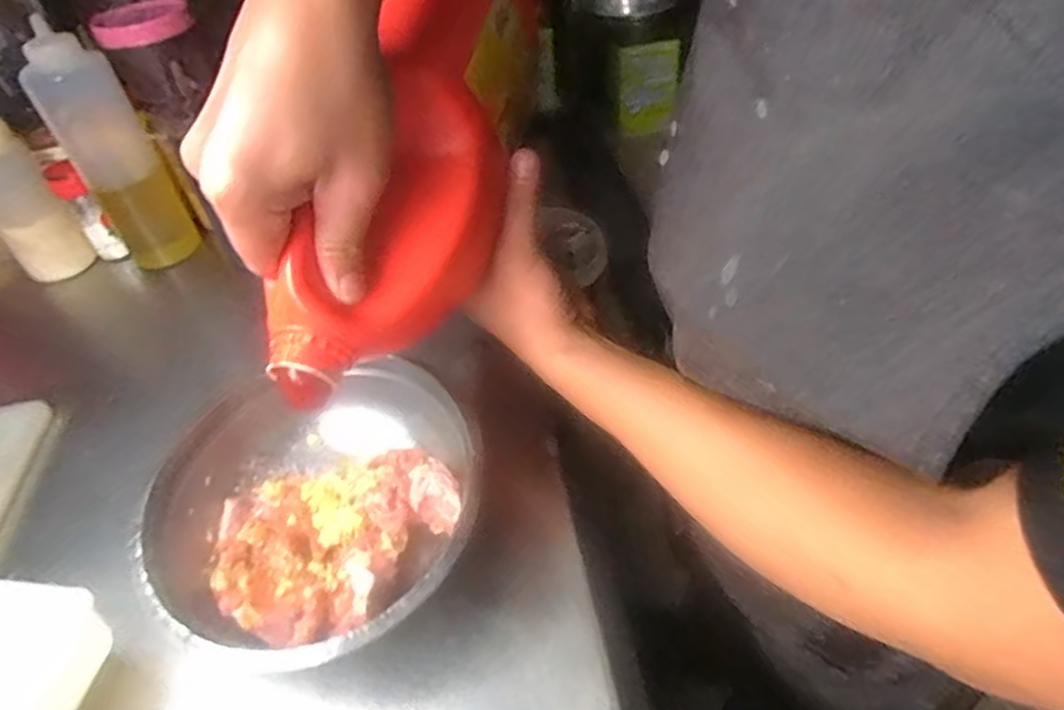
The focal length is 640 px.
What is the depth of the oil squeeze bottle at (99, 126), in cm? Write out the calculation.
Opposite edges: (29, 18), (183, 261)
Actual size ≈ 28.9 cm
Size in the image = sqrt((183 - 29)^2 + (261 - 18)^2) = 288 px
Distance from the camera = focal length * actual size / size in the image = 640 * 28.9 / 288 = 64.2 cm
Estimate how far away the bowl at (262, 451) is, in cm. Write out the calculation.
Opposite edges: (138, 518), (477, 518)
Actual size ≈ 21.0 cm
Size in the image = 477 - 138 = 339 px
Distance from the camera = focal length * actual size / size in the image = 640 * 21.0 / 339 = 39.6 cm
